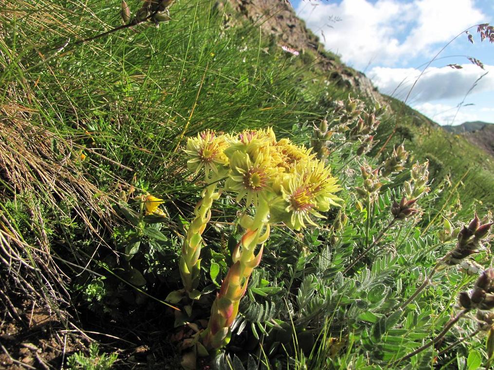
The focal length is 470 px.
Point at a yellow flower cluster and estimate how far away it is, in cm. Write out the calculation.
Location: (266, 173)
Edges: (188, 141), (338, 202)
Size in pixels = sqrt((338 - 188)^2 + (202 - 141)^2) = 162 px
Actual size: about 7.1 cm
Depth = focal length * actual size / size in pixels = 470 * 7.1 / 162 = 20.6 cm
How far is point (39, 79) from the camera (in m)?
0.272
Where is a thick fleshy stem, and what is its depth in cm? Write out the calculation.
Location: (236, 280)
Edges: (209, 348), (265, 202)
Size in pixels = sqrt((265 - 209)^2 + (348 - 202)^2) = 156 px
Actual size: about 7.2 cm
Depth = focal length * actual size / size in pixels = 470 * 7.2 / 156 = 21.7 cm
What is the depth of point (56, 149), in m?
0.274
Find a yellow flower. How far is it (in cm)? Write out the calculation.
Location: (304, 194)
Edges: (278, 221), (329, 168)
Size in pixels = sqrt((329 - 278)^2 + (221 - 168)^2) = 74 px
Actual size: about 3.2 cm
Depth = focal length * actual size / size in pixels = 470 * 3.2 / 74 = 20.3 cm
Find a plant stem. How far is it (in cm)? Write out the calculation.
Location: (435, 339)
Edges: (392, 364), (469, 309)
Size in pixels = sqrt((469 - 392)^2 + (364 - 309)^2) = 95 px
Actual size: about 4.5 cm
Depth = focal length * actual size / size in pixels = 470 * 4.5 / 95 = 22.3 cm
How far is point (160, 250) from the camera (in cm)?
25.8
